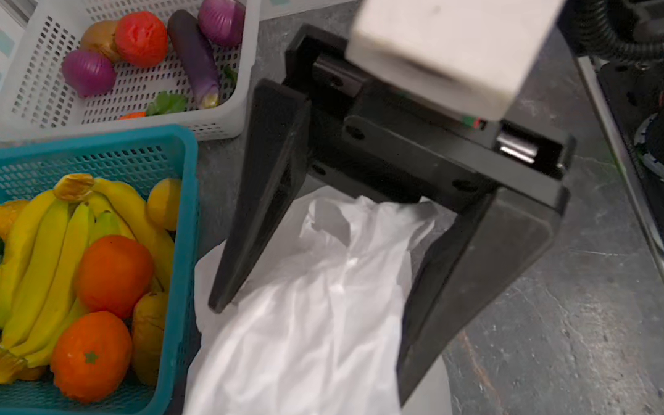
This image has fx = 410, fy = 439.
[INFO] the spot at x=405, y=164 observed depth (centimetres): 15.0
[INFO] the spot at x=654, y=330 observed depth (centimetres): 40.8
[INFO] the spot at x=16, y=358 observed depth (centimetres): 36.4
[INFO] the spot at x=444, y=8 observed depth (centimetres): 6.3
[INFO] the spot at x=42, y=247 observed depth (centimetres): 41.6
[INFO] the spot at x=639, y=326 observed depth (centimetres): 41.0
